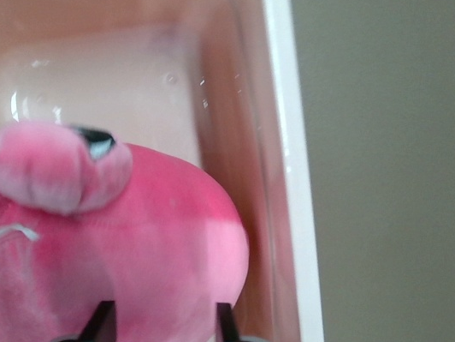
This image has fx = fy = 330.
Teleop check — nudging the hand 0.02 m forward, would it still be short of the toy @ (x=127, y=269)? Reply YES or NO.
NO
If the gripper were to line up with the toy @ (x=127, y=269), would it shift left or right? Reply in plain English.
Left, that's it.
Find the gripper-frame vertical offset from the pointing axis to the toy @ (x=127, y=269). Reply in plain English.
About 0.024 m up.
